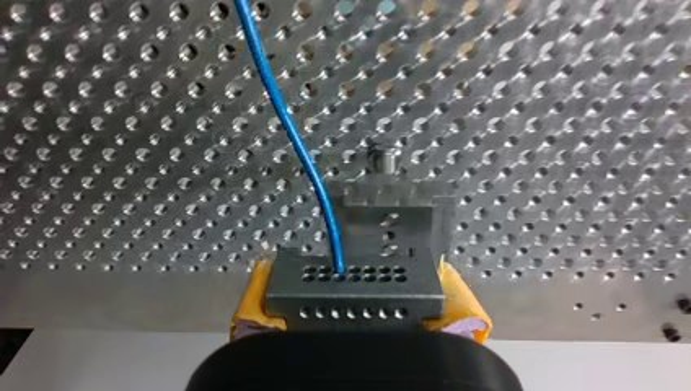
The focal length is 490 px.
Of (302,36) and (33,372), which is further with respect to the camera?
(33,372)

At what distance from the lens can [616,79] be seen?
0.249 meters

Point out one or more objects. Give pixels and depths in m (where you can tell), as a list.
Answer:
- connector [354, 282]: 0.115 m
- fixture [395, 214]: 0.161 m
- blue cable [287, 123]

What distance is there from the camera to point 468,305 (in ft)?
0.380

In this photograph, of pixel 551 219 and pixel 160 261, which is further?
pixel 160 261

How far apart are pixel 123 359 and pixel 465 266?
0.729 m

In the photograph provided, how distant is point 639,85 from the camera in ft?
0.821

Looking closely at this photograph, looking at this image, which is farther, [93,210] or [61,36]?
[93,210]

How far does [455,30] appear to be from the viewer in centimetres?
23.9

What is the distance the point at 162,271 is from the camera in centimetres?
34.6

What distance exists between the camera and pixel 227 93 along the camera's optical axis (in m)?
0.264

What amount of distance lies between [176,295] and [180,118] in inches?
5.72

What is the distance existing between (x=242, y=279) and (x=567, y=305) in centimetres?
23.0

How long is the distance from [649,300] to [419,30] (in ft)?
0.819

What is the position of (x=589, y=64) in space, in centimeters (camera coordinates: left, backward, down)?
(-12.0, -24.5, -7.2)

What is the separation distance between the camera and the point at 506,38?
240 mm

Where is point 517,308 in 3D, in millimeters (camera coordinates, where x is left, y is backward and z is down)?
(-121, -350, 71)

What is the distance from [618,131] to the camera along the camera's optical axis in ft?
0.872
